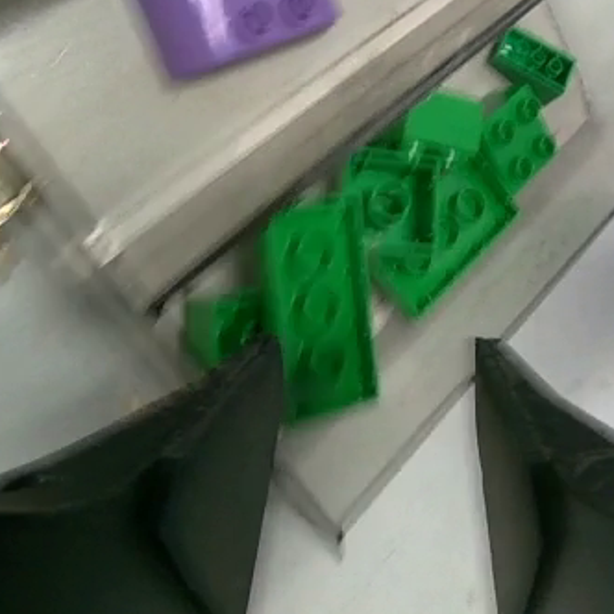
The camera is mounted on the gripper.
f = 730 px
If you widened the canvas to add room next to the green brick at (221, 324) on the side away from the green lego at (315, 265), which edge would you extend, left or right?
Left

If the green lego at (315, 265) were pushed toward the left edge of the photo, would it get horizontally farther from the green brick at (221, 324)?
No

